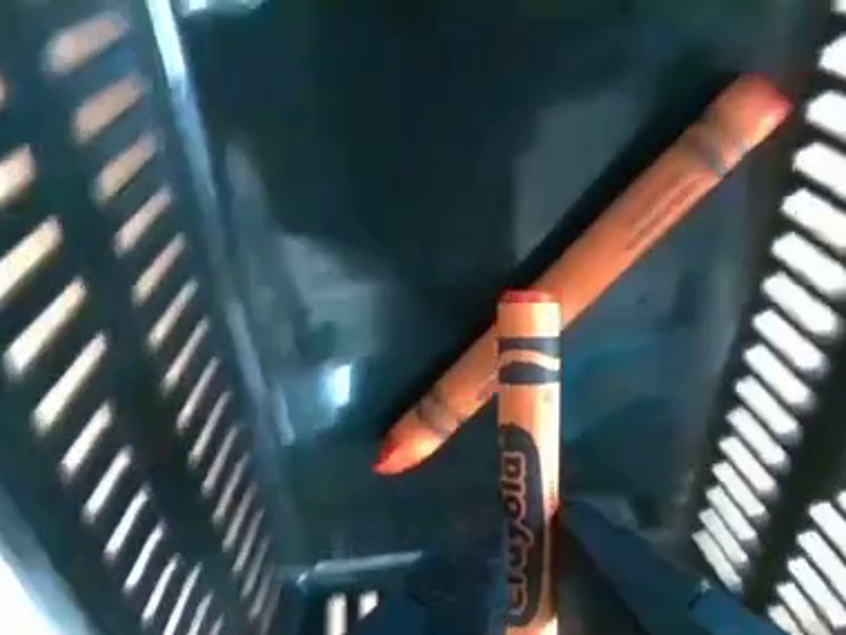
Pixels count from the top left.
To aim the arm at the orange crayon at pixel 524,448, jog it 0.1 in to the left and 0.6 in up.
